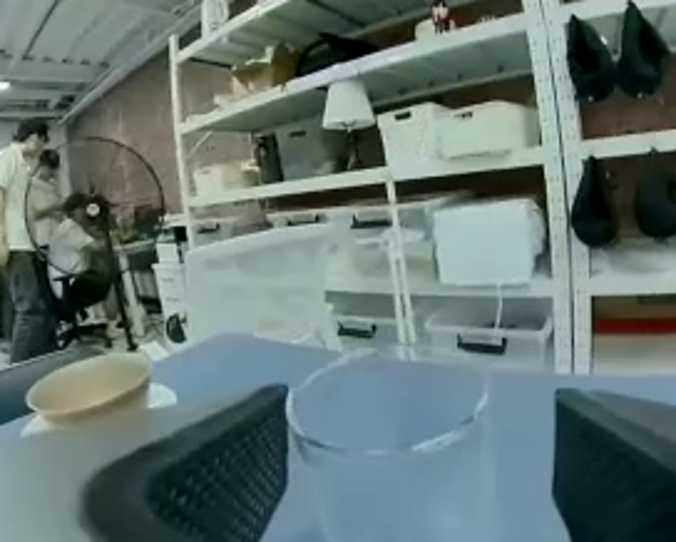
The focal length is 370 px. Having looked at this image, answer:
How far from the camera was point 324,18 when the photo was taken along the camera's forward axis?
5.260 feet

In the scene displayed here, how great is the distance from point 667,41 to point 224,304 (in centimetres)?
183.1

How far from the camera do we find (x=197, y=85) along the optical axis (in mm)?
2830

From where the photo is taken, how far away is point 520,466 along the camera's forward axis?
23.1 centimetres

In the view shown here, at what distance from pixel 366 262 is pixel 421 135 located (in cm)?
53.6

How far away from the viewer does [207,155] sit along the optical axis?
9.319 feet

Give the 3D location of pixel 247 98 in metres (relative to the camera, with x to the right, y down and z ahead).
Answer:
(-0.447, -0.784, 1.641)

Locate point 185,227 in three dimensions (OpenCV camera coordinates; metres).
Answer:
(-1.080, -0.280, 2.627)

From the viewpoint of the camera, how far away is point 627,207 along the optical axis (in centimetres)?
131.0

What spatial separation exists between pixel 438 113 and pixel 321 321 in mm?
856

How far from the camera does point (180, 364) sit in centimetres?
48.9

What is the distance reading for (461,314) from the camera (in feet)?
4.38

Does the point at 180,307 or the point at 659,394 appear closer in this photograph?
the point at 659,394

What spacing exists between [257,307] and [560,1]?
1.27 meters

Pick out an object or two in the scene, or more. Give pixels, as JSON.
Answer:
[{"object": "clear empty glass", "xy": [398, 533]}]

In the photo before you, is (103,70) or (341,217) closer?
(341,217)

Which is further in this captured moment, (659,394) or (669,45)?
(669,45)

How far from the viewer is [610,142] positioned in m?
0.83
